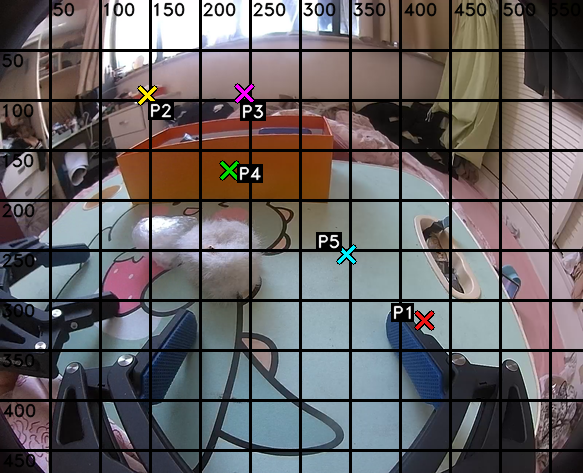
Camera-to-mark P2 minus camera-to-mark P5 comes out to 81.4 cm.
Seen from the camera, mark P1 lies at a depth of 11.7 cm.
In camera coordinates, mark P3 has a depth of 105.3 cm.
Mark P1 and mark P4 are 21.3 cm apart.
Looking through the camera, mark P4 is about 21.1 cm away.
